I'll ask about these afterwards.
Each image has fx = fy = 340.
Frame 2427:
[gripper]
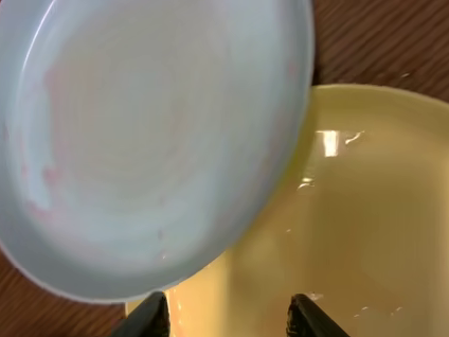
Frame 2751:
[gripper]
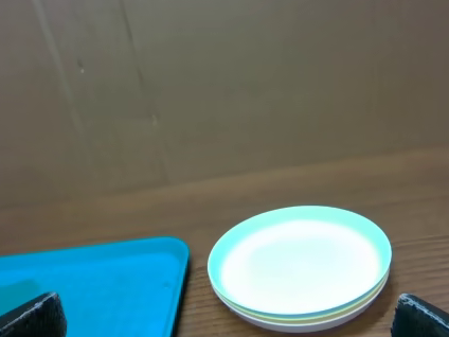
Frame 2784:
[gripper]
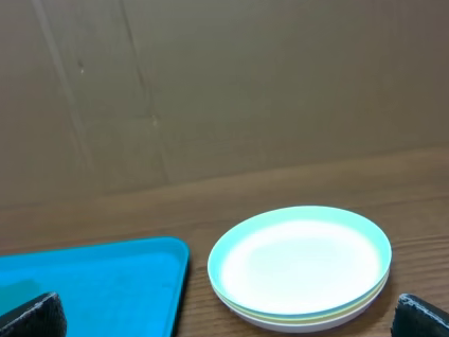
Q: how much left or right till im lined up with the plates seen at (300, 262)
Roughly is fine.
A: right 3 inches
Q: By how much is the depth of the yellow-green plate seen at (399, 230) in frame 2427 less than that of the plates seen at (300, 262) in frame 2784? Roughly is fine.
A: 9 inches
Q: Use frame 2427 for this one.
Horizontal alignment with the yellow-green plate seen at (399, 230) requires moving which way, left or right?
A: right
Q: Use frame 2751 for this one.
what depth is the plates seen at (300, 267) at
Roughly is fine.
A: 14 inches
